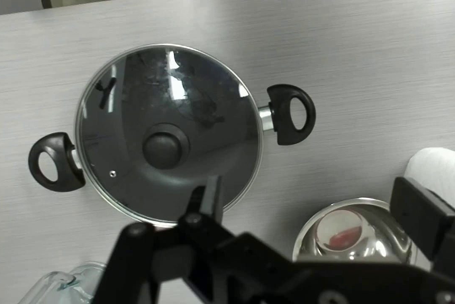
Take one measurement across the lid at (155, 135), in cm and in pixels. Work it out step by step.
Actual size ≈ 24.6 cm
Endpoints: (80, 159), (255, 105)
Apparent size = √((255 - 80)² + (159 - 105)²) = 183 px
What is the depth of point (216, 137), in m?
0.40
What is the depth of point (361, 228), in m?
0.55
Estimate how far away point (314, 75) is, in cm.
49.3
